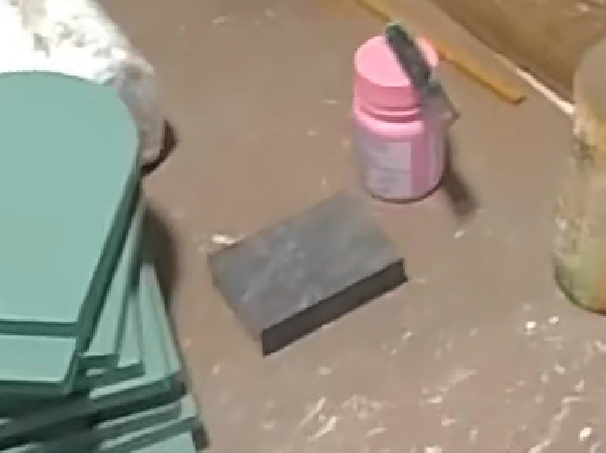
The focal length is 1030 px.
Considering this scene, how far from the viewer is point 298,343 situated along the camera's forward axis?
0.605m

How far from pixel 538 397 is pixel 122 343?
0.227m

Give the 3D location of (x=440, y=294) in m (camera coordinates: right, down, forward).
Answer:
(0.083, 0.041, 0.619)

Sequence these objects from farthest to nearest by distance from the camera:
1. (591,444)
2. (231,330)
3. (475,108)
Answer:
(475,108), (231,330), (591,444)

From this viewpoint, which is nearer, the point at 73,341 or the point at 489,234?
the point at 73,341

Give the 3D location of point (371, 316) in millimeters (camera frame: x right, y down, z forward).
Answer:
(41, 54, 612)

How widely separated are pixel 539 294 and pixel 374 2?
1.076 ft

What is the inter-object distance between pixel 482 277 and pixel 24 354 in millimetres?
281

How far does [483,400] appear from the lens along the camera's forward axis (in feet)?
1.855

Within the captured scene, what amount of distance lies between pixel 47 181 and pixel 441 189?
0.859 ft

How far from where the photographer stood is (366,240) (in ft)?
1.997

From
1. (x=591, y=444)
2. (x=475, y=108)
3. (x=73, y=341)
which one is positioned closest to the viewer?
(x=73, y=341)

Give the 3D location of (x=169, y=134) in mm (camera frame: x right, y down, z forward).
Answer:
(-93, -64, 727)

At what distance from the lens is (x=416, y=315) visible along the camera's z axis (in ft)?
1.998

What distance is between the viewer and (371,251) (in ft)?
1.994

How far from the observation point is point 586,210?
0.547 meters

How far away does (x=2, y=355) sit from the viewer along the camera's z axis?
0.479 m

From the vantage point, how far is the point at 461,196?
675 millimetres

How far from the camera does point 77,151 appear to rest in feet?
1.808

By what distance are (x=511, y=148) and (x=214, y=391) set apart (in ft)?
0.883

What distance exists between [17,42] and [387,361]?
0.300m

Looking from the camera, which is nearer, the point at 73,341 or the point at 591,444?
the point at 73,341
